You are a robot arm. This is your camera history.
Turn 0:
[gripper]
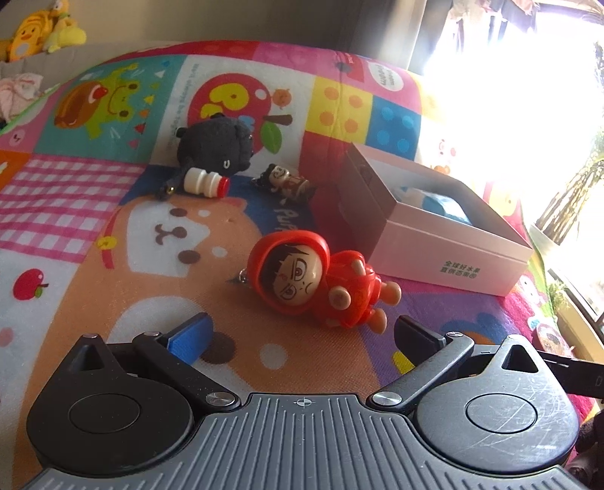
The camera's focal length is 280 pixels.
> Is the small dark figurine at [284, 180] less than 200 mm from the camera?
no
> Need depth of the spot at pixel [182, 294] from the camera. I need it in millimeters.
168
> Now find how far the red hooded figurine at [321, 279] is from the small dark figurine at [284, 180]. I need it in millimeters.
172
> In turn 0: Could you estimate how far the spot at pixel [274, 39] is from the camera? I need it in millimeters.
939
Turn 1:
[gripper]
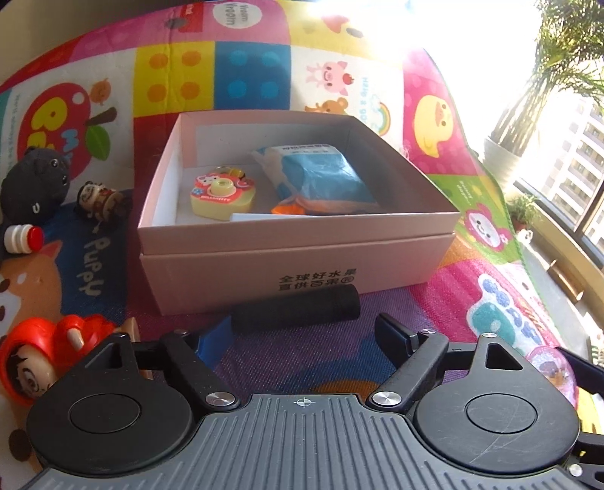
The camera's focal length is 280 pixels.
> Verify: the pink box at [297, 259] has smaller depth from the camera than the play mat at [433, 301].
yes
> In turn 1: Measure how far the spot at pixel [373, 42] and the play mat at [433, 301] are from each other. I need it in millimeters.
406
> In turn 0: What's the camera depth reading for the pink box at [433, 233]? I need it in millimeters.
219
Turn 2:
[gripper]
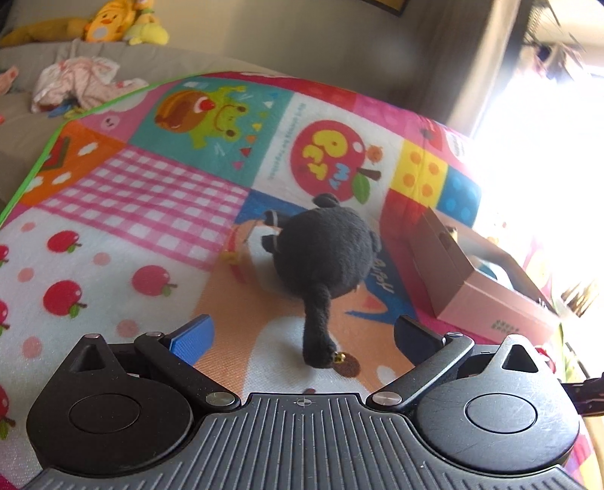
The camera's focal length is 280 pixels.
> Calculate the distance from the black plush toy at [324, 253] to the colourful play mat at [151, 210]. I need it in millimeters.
170
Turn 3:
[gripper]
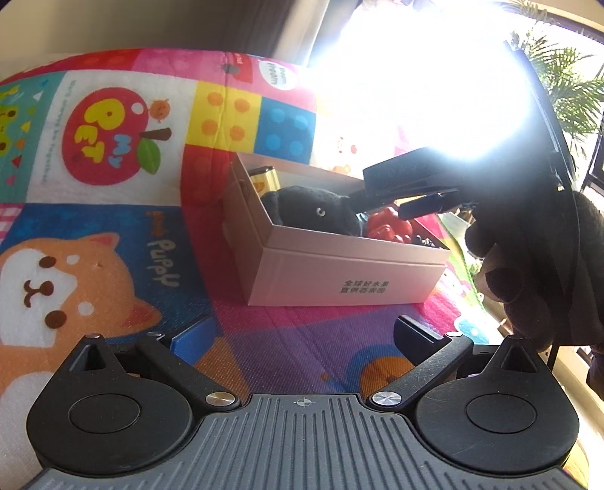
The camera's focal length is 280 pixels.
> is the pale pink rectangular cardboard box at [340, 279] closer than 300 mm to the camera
yes
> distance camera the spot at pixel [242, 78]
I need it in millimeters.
360
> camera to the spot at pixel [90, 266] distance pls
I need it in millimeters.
174
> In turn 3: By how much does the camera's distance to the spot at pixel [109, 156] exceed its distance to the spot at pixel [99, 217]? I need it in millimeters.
35
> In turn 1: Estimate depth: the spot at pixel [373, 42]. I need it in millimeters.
355
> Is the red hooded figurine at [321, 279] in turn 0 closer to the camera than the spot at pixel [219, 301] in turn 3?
yes
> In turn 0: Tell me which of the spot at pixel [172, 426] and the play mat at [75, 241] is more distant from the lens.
play mat at [75, 241]
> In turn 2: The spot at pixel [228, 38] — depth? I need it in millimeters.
943
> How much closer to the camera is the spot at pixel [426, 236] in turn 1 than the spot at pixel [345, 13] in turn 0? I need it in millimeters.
569
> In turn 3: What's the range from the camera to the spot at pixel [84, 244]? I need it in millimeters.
189
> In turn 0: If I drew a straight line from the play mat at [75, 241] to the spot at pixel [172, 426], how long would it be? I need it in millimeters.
198
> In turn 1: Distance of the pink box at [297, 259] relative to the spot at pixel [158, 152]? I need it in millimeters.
235
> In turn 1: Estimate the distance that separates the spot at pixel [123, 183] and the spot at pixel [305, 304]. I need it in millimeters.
242
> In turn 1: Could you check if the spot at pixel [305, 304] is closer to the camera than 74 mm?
no
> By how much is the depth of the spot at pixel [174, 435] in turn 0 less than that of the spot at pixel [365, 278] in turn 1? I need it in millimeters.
136
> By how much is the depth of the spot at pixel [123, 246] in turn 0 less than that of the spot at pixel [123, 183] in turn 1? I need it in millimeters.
75
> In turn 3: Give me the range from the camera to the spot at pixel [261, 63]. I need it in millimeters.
399
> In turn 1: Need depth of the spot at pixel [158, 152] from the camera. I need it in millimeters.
279
